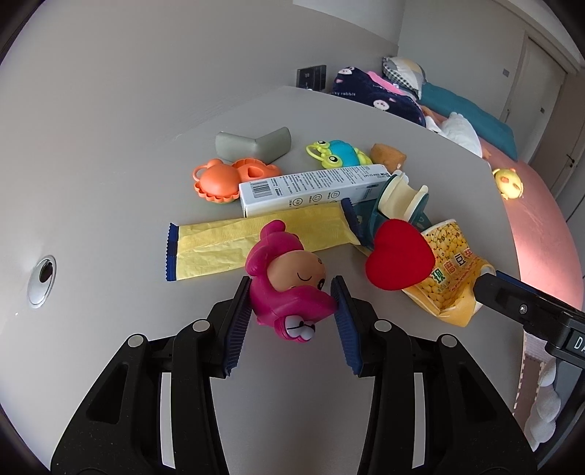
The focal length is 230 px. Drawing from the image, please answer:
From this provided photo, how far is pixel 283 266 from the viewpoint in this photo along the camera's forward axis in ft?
0.321

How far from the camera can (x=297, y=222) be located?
15.9cm

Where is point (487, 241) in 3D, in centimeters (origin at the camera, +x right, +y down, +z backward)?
(22.5, 1.0, -19.1)

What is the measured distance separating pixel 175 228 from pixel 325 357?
0.143 metres

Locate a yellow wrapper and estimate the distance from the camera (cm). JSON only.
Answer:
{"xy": [234, 241], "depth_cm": 15.3}

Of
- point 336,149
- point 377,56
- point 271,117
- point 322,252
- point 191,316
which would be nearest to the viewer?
point 191,316

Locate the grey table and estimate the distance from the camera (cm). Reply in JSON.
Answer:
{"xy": [110, 219], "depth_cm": 17.4}

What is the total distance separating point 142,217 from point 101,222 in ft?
0.182

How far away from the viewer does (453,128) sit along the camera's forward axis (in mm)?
832

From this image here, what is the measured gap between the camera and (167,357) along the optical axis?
0.063 metres

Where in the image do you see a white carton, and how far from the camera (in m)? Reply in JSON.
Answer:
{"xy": [311, 188], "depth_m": 0.175}

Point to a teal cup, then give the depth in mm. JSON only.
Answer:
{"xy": [395, 208], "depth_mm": 154}

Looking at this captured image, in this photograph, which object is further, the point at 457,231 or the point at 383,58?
the point at 383,58

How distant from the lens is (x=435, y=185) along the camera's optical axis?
244mm

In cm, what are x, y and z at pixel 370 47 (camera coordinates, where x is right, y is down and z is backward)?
(41.4, -100.5, -85.7)

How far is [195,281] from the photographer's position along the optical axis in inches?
5.76

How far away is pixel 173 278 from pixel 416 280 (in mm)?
160

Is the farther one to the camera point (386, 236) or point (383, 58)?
point (383, 58)

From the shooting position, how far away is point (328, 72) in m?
0.592

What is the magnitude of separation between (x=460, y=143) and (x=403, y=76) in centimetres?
92.7

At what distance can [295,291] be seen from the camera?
0.090 meters
